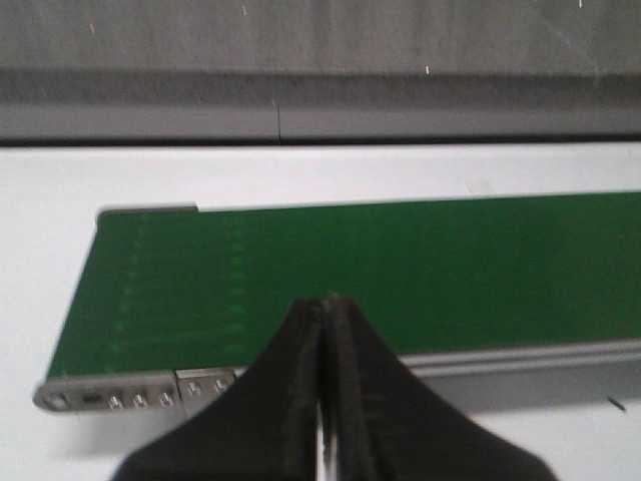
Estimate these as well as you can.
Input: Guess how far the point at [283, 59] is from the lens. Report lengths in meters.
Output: Roughly 0.553 meters.
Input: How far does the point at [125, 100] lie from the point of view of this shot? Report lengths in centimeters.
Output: It's 56.6 centimeters away.
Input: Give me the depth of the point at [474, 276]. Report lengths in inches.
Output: I'd say 14.1 inches.
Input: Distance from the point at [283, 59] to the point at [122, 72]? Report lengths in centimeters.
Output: That's roughly 17.7 centimeters.
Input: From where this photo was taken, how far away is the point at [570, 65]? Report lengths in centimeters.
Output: It's about 59.3 centimeters away.
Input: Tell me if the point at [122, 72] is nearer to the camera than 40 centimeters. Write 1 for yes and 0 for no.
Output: 0
